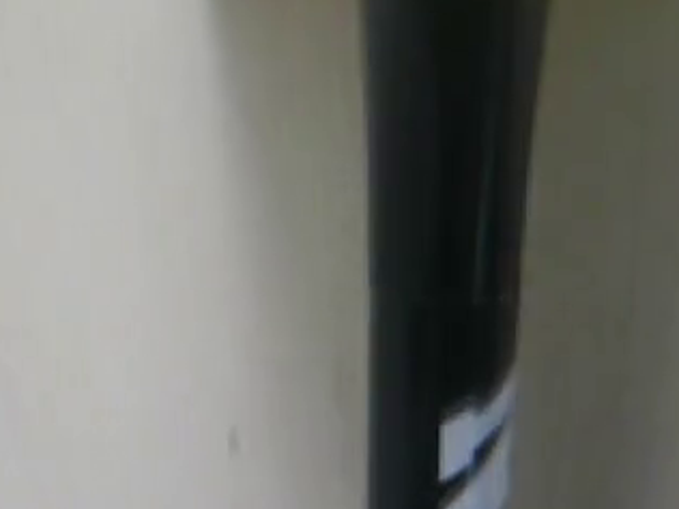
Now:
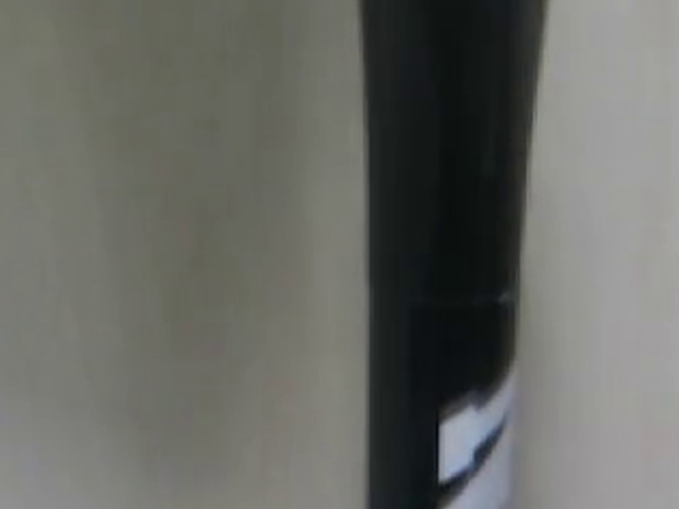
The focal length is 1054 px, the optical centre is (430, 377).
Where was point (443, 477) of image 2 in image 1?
moved
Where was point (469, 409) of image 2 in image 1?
moved
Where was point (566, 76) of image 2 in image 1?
out of view
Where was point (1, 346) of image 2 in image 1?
out of view
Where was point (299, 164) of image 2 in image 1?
out of view
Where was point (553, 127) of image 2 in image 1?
out of view
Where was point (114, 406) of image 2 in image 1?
out of view
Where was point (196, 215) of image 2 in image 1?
out of view
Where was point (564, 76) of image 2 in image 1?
out of view
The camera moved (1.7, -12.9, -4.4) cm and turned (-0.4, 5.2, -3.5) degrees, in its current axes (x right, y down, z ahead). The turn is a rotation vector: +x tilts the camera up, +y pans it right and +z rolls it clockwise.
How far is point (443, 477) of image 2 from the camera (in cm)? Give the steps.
Same point in image 1: it moved, so can't triangulate
Depth by eye ≈ 9.2 cm
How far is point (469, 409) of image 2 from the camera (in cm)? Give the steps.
Same point in image 1: it moved, so can't triangulate
Depth by eye ≈ 8.9 cm
